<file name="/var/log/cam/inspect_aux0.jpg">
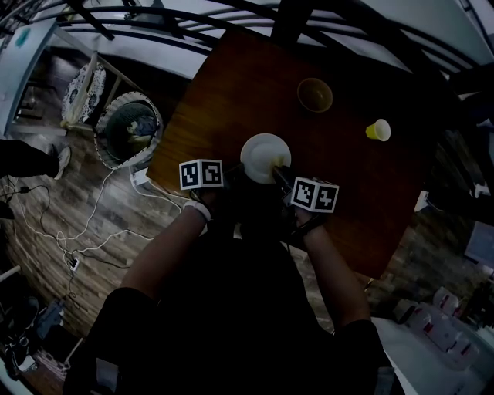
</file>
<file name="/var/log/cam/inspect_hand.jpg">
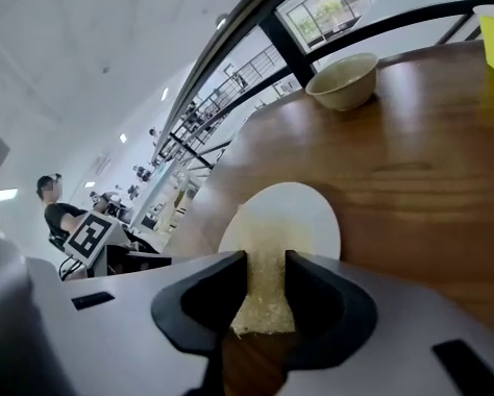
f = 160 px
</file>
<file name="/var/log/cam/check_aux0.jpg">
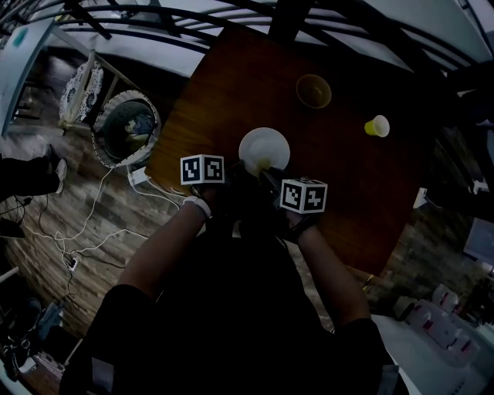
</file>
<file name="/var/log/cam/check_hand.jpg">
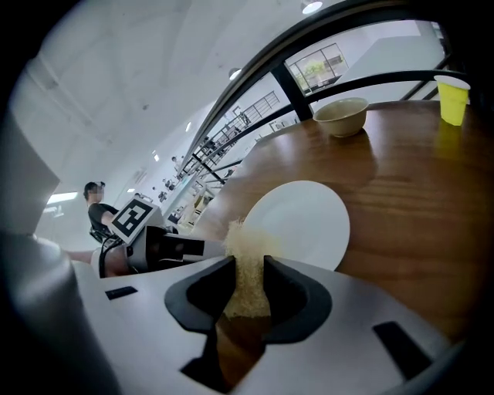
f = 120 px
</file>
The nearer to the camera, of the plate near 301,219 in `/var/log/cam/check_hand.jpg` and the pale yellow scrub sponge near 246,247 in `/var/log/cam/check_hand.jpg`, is the pale yellow scrub sponge.
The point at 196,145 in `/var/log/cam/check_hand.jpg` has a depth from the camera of 1077 millimetres.
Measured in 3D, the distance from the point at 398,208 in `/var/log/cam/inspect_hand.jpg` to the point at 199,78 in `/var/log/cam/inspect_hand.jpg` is 768 millimetres.
